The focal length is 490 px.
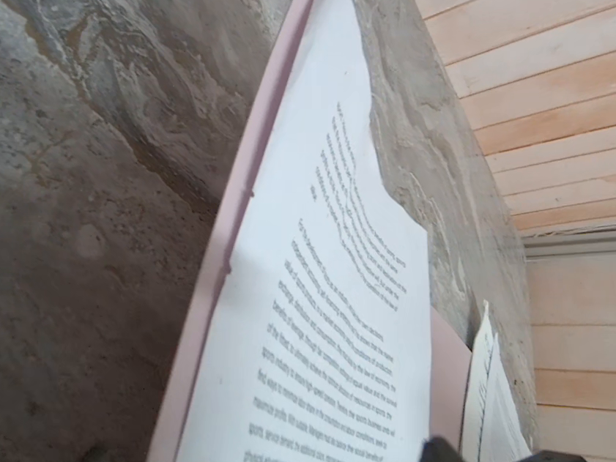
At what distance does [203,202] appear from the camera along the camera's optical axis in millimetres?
200

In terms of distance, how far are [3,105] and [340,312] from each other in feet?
0.470

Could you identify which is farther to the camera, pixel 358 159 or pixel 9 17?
pixel 358 159

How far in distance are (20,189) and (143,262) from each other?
49 mm

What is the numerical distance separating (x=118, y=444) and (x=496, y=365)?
544 millimetres

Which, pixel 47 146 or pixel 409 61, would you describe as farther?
pixel 409 61

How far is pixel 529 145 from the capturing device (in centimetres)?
74.7

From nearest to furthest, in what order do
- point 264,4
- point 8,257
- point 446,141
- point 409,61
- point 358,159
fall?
point 8,257
point 358,159
point 264,4
point 409,61
point 446,141

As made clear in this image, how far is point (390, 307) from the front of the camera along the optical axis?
28.0cm

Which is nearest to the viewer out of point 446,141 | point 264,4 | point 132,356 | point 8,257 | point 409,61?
point 8,257

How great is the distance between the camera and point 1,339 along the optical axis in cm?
12.7

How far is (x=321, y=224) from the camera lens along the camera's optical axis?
0.189 m

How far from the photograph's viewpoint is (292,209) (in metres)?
0.164

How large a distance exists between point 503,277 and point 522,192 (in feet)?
0.621

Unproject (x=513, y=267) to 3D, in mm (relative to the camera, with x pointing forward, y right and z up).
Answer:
(811, 317, -51)

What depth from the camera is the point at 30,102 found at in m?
0.138

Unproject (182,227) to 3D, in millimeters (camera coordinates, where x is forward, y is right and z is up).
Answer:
(188, -49, 2)

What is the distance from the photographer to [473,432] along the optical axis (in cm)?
49.6

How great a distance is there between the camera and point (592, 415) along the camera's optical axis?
33.68 inches

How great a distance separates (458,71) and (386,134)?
301 millimetres

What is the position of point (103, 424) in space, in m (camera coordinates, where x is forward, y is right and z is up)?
(0.152, -0.064, -0.055)

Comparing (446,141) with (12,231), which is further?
(446,141)

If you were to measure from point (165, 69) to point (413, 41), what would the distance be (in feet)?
1.162
